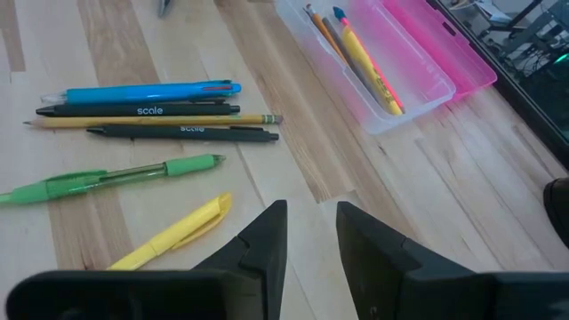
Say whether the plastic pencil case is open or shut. The plastic pencil case is open.
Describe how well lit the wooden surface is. The wooden surface is lit well enough to see its grain and the items on it clearly.
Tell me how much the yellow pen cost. I can't tell what the yellow pen cost from a photo.
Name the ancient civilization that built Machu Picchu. Machu Picchu was built by the Inca.
How far away from the viewer does the green pen seen at 116,178 sit? In cm, please. Reply in plain English. The estimated depth of the green pen seen at 116,178 from the camera is 19.5 cm.
